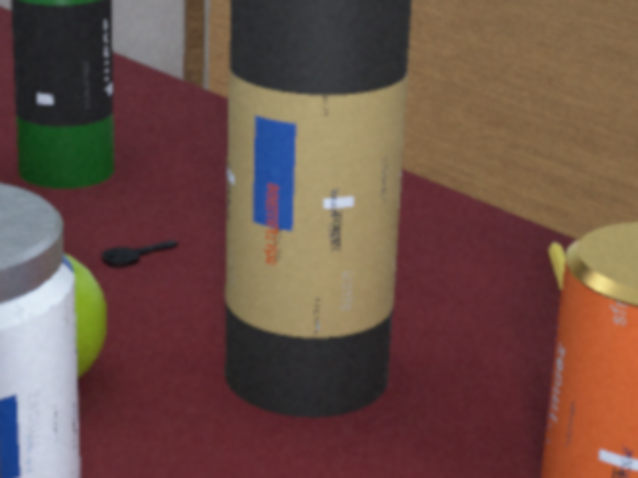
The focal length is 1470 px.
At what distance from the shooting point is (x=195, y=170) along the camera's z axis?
36.27 inches

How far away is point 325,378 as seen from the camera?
648 mm

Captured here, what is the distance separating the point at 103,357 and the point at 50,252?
0.818ft

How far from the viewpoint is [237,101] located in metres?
0.616

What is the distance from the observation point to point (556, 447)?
22.86 inches

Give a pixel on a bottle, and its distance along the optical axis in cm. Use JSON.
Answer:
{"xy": [318, 105], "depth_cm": 59.6}

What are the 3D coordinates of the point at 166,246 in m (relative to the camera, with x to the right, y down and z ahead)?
(-0.084, 0.004, 0.808)

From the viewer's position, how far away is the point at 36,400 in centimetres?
46.0

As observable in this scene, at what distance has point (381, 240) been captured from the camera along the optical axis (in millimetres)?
636

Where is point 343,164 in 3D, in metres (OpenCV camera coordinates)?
(0.010, -0.031, 0.608)

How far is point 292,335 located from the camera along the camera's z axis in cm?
63.9

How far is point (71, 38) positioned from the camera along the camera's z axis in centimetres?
84.8

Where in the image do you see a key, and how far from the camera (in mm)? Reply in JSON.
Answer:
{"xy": [130, 254], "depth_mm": 794}
